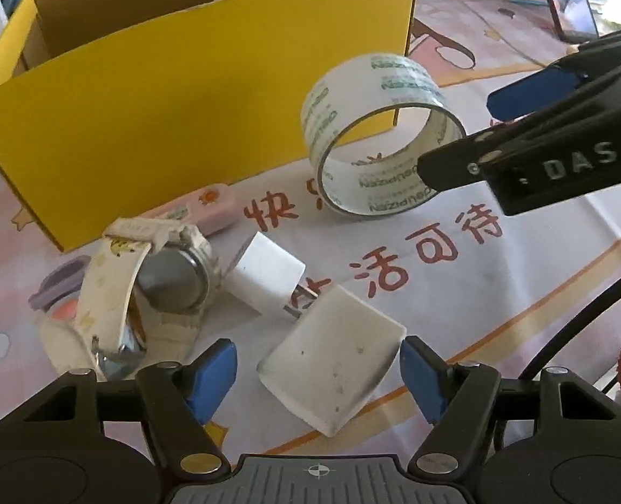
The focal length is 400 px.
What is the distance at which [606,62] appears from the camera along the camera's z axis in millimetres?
129

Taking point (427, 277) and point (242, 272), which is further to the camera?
point (427, 277)

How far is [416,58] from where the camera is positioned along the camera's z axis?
1.086 feet

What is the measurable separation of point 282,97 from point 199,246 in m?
0.094

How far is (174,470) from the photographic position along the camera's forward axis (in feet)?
0.191

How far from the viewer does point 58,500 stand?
0.045 m

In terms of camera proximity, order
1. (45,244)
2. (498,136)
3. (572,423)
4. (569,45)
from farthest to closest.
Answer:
1. (569,45)
2. (45,244)
3. (498,136)
4. (572,423)

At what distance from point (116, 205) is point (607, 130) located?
0.742 feet

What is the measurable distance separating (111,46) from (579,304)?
0.271 m

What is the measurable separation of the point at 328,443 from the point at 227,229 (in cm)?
12.7

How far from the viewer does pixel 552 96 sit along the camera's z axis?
0.549 feet

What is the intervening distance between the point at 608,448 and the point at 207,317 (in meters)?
0.178

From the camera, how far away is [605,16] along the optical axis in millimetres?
461

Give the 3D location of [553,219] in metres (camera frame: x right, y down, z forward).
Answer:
(0.157, -0.021, 0.226)

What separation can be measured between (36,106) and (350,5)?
0.159 meters

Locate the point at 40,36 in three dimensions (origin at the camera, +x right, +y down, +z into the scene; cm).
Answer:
(-23.4, -18.4, 25.3)

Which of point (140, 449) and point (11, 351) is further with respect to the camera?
point (11, 351)

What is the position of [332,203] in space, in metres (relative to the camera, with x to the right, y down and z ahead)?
(0.012, -0.025, 0.210)

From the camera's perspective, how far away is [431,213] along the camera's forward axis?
9.02 inches

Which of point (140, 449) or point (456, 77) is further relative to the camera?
point (456, 77)

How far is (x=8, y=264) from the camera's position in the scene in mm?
214

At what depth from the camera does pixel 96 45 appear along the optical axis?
0.445 ft

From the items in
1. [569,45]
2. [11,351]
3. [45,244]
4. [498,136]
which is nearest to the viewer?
[498,136]
